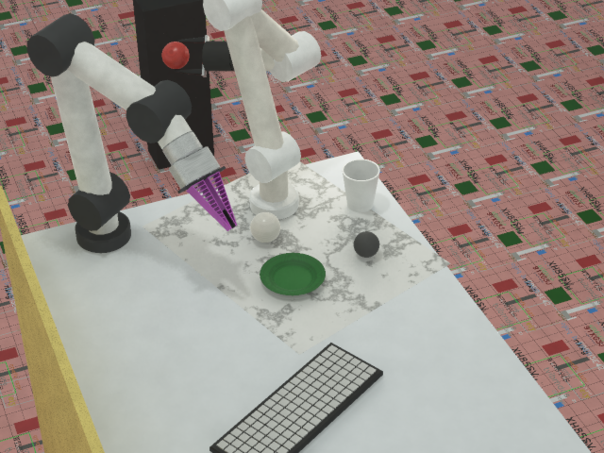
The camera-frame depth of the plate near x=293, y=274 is 2.8 m.
